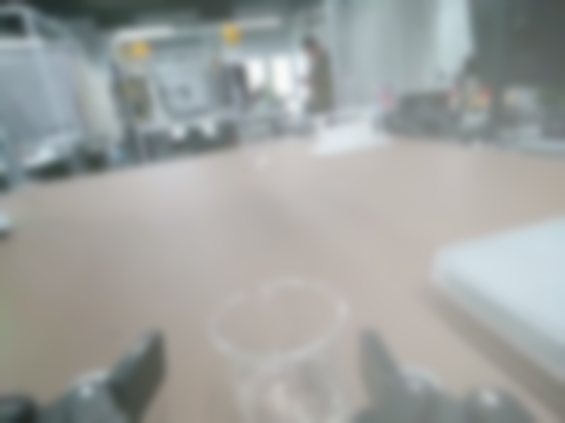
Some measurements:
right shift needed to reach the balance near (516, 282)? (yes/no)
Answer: Yes.
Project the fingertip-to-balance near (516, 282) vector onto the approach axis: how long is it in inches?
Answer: 1.8
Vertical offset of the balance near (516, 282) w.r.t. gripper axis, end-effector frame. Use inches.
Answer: up by 0.3
